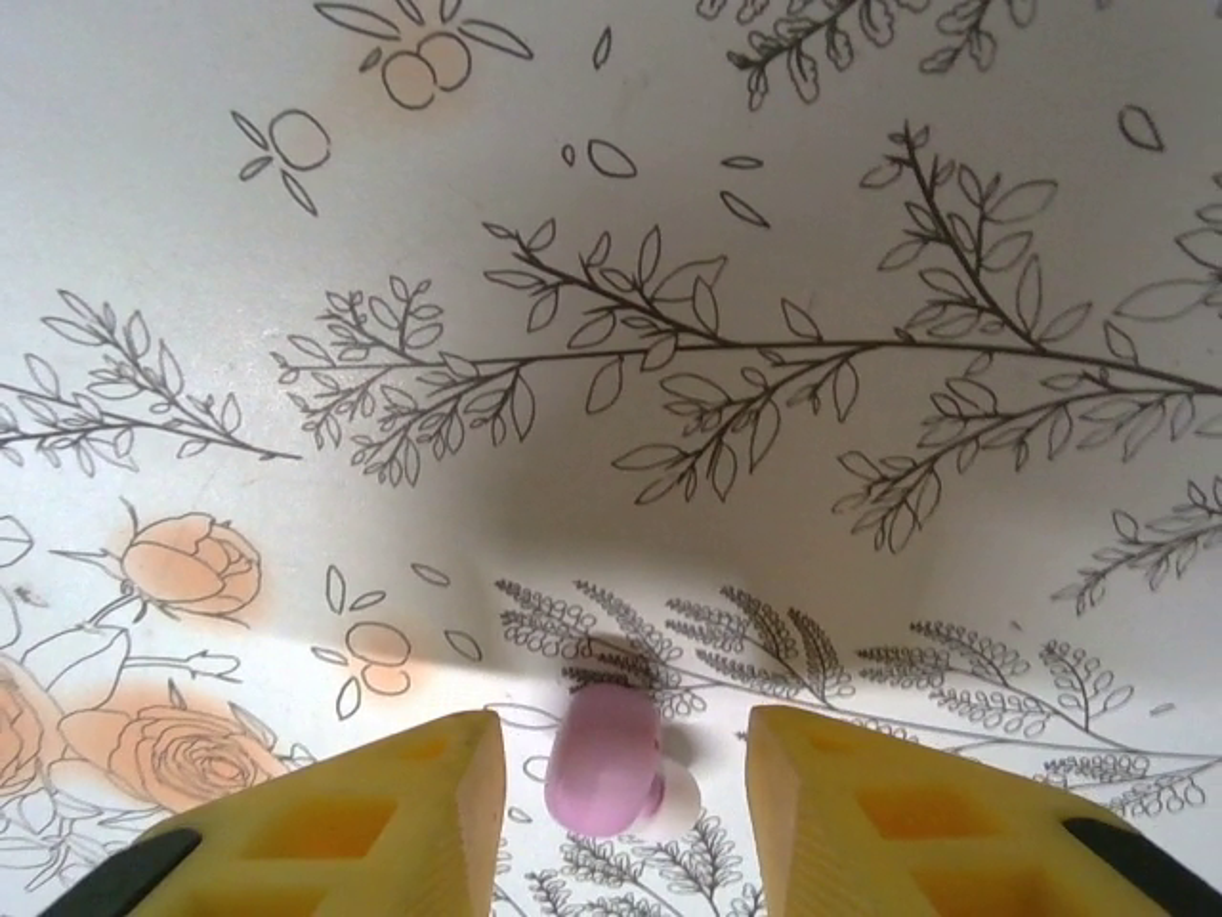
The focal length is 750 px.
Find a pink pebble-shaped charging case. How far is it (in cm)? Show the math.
Location: (608, 784)
Opposite edges: (621, 834), (625, 689)
Apparent span = sqrt((625 - 621)^2 + (834 - 689)^2) = 145 px
True span: about 1.9 cm
Depth = focal length * true span / apparent span = 750 * 1.9 / 145 = 9.8 cm
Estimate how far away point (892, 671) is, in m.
0.101
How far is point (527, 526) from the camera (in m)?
0.093
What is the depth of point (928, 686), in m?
0.102
